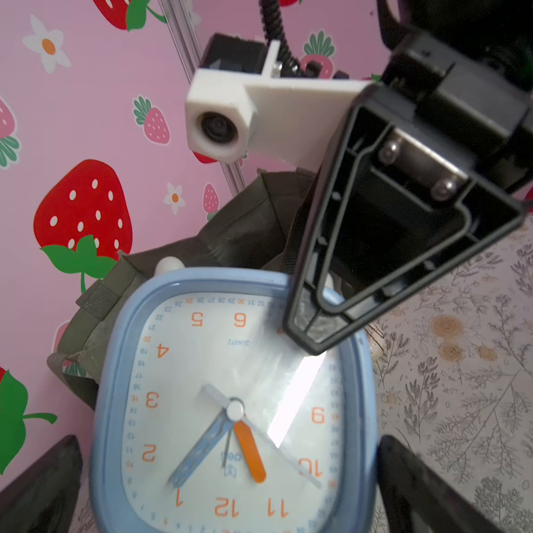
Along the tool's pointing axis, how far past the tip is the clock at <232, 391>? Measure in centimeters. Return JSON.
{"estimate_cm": 1.6}

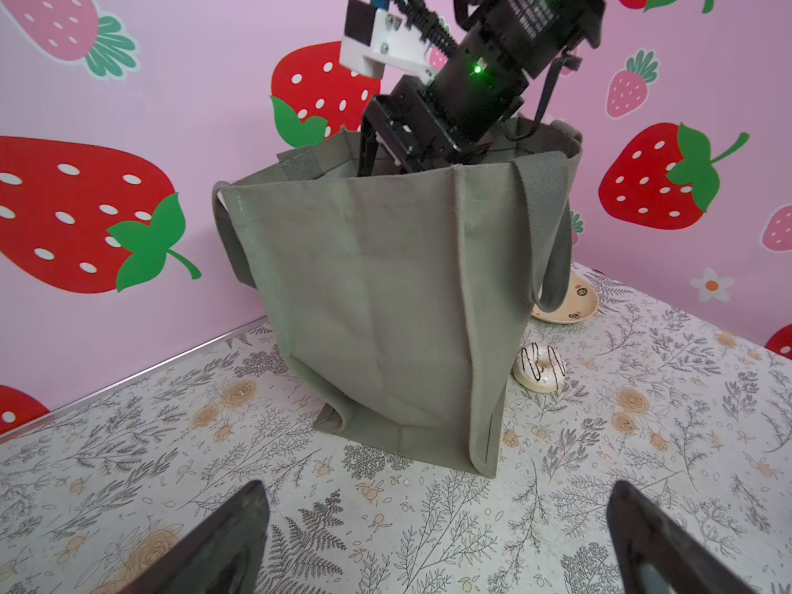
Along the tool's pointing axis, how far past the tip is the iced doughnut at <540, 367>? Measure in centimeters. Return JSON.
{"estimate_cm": 29.5}

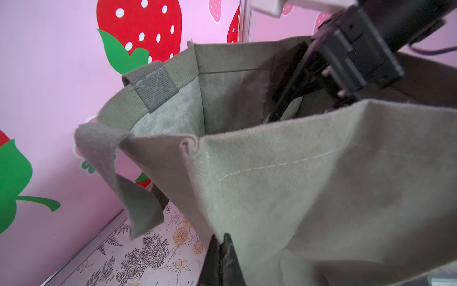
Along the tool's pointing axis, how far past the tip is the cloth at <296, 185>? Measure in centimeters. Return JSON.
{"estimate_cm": 2.0}

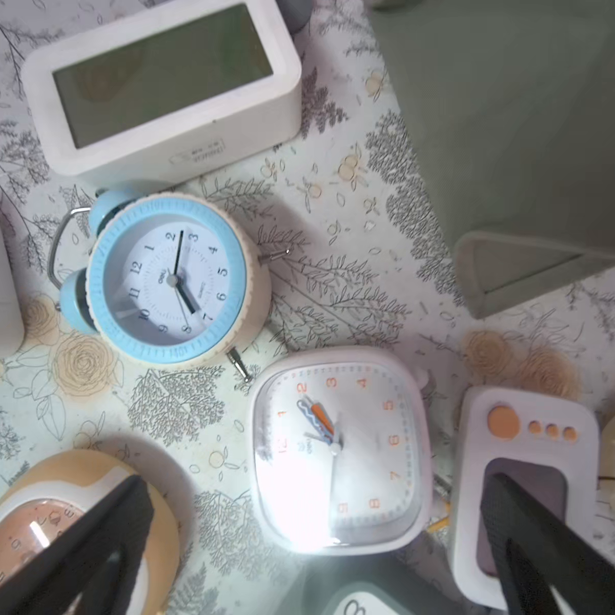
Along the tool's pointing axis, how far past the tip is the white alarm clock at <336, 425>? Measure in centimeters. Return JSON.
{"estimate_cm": 7.0}

